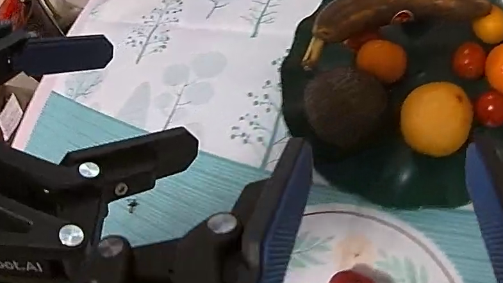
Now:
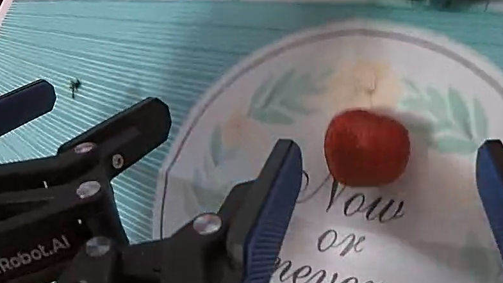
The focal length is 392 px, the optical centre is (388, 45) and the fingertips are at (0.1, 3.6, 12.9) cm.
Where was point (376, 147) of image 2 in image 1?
out of view
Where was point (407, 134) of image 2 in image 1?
out of view
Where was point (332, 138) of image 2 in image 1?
out of view
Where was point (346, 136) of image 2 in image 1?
out of view
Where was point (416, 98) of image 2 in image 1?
[384, 262]
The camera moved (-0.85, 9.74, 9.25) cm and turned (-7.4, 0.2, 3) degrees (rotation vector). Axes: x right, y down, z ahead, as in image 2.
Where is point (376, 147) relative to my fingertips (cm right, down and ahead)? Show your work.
In image 1: out of view, so can't triangulate
Depth by eye: about 14.0 cm
Right of the camera = (x - centre x) * depth / focal length = (376 - 388) * 14.0 / 392 = -0.4 cm
Down from the camera = (y - centre y) * depth / focal length = (147 - 45) * 14.0 / 392 = 3.6 cm
From the fingertips = (right, down, depth) - fingertips = (-0.4, 3.6, 14.0) - (0.1, 3.6, 12.9) = (-0.5, 0.0, 1.1) cm
If I closed now, would that point be between the fingertips? maybe
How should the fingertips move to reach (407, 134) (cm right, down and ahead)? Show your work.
In image 1: out of view, so can't triangulate
Depth by eye: about 15.3 cm
Right of the camera = (x - centre x) * depth / focal length = (407 - 388) * 15.3 / 392 = 0.7 cm
Down from the camera = (y - centre y) * depth / focal length = (134 - 45) * 15.3 / 392 = 3.5 cm
From the fingertips = (right, down, depth) - fingertips = (0.7, 3.5, 15.3) - (0.1, 3.6, 12.9) = (0.6, -0.1, 2.4) cm
If I closed now, would that point be between the fingertips? no
